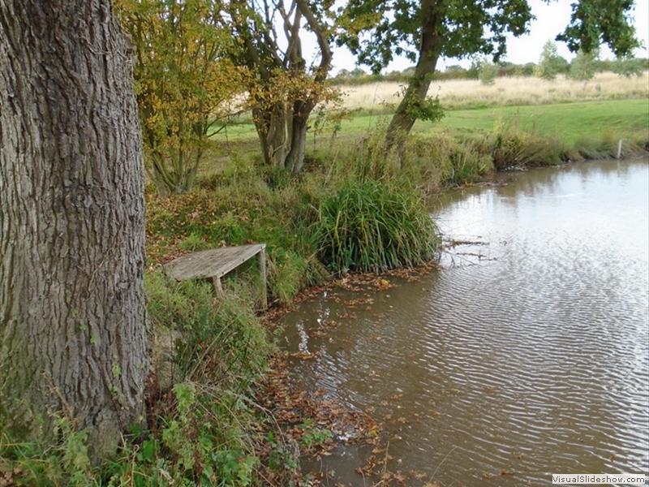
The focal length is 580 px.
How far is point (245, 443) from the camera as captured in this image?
141 inches

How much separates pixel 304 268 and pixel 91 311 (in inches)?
205

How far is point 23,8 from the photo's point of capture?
2.67 meters

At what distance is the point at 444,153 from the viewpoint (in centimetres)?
1551

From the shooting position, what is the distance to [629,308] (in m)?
7.21

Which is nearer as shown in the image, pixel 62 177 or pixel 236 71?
pixel 62 177

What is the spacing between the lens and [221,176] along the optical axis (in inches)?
427

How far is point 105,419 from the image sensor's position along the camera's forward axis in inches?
122

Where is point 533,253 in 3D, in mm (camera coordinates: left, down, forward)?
(-3466, 168, 9664)

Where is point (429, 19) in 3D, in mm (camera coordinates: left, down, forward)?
(-2332, -4962, 12930)

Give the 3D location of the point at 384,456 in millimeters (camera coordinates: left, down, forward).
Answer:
(-432, 1544, 4223)

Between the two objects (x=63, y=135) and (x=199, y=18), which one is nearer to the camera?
(x=63, y=135)

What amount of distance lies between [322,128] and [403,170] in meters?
1.82

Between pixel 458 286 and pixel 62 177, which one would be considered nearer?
pixel 62 177

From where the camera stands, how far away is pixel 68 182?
289cm

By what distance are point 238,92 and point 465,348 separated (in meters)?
5.60

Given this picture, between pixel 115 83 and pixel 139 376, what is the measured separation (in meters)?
1.61

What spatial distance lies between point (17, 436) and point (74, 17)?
2.09 meters

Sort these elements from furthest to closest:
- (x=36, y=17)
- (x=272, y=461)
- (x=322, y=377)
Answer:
(x=322, y=377), (x=272, y=461), (x=36, y=17)

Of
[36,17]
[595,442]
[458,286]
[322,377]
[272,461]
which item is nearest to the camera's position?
[36,17]

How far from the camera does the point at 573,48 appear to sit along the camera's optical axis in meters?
12.0

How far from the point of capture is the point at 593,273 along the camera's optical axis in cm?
855

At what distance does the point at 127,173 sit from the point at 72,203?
35 cm
